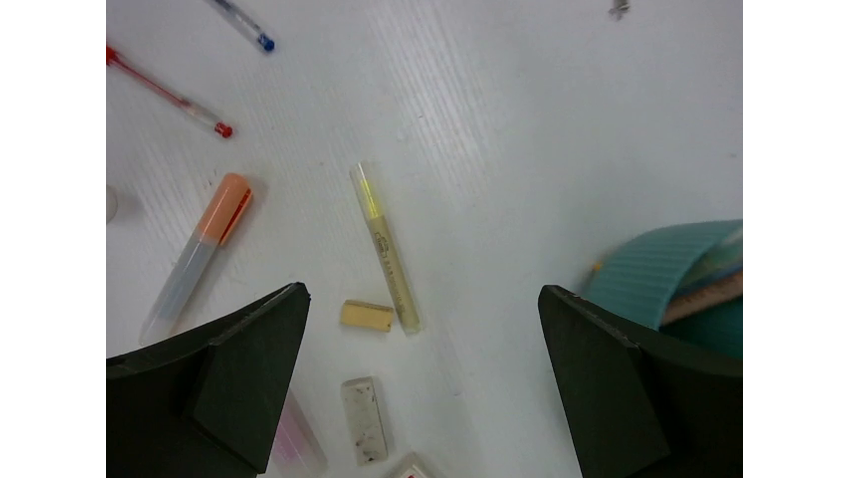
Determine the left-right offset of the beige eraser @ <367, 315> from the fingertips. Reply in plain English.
3.4 cm to the left or so.
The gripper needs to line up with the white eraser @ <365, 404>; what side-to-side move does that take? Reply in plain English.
From here, 3.7 cm to the left.
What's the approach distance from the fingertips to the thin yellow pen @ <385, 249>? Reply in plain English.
8.5 cm along the approach axis.
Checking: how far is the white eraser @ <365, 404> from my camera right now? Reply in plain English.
Around 25.7 cm.
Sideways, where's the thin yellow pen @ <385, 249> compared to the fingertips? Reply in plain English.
Maybe 2.5 cm to the left.
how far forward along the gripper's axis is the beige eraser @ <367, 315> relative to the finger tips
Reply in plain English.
4.0 cm along the approach axis.
